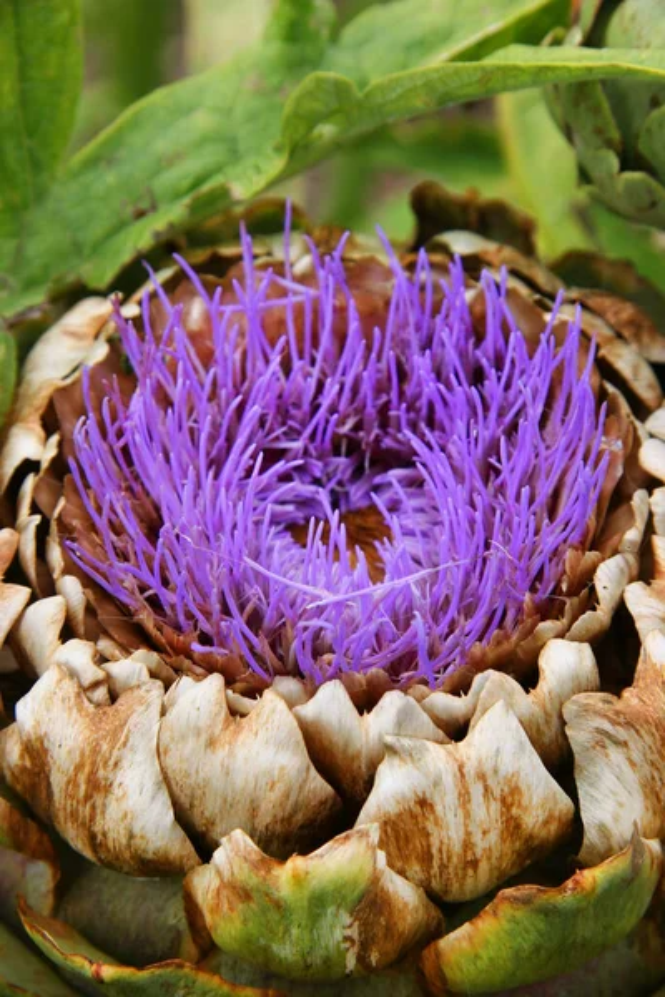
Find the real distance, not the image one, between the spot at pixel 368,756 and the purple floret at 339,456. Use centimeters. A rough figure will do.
About 6 cm.
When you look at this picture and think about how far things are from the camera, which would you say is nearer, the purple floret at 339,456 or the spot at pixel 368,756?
the spot at pixel 368,756
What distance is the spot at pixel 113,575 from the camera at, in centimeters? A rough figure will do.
The spot at pixel 113,575 sits about 29 cm away.
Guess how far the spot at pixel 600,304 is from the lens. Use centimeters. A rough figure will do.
Approximately 32 cm.
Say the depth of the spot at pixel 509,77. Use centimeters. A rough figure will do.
Looks like 30 cm.
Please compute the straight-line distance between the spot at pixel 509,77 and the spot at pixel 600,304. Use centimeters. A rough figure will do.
Best guess: 4 cm.
